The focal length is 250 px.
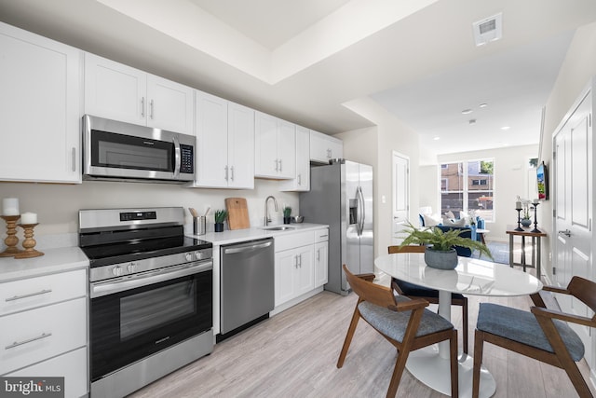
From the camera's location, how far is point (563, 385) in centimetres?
174

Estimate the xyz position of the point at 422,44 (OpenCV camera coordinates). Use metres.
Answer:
(0.95, -1.19, 1.94)

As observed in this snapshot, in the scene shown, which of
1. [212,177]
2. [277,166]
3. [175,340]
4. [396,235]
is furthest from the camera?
[396,235]

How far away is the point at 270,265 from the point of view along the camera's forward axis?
8.68 ft

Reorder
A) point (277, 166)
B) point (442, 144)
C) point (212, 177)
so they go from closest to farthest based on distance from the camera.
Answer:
point (212, 177), point (277, 166), point (442, 144)

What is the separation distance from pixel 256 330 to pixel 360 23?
2847 mm

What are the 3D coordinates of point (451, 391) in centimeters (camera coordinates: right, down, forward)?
(99, 124, 163)

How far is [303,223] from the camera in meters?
3.72

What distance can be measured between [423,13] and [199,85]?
2.05m

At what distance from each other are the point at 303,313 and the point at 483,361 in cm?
168

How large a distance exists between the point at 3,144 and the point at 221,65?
1.54 metres

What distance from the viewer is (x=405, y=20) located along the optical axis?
5.56 ft

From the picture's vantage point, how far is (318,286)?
3.36 meters

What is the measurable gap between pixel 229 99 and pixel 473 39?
7.76 feet

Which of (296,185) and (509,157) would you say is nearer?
(296,185)

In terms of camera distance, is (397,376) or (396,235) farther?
(396,235)

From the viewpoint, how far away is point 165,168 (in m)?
2.17

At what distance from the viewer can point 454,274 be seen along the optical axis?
5.64ft

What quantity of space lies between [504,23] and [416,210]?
14.0 ft

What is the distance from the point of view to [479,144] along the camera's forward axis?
23.2 ft

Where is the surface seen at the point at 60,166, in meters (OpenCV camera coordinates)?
(-1.58, -0.22, 1.69)

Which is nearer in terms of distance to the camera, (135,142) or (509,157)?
(135,142)

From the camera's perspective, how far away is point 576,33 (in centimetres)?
234
